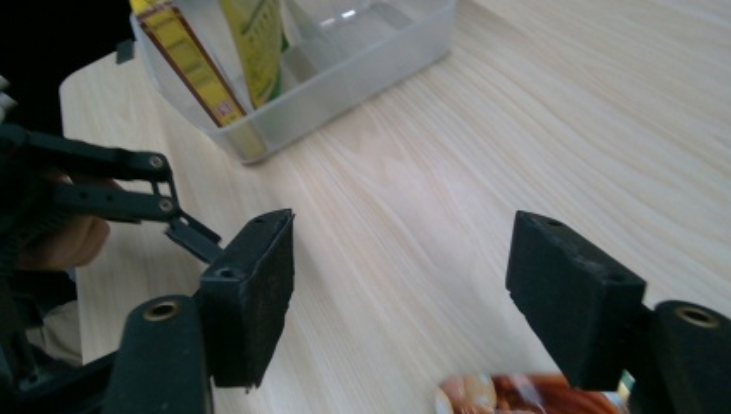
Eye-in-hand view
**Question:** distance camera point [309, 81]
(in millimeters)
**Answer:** 268

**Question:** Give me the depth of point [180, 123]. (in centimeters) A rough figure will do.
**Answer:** 36

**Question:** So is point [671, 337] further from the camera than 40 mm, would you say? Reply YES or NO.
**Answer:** YES

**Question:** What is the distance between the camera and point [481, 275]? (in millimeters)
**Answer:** 221

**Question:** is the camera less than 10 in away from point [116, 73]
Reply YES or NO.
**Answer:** NO

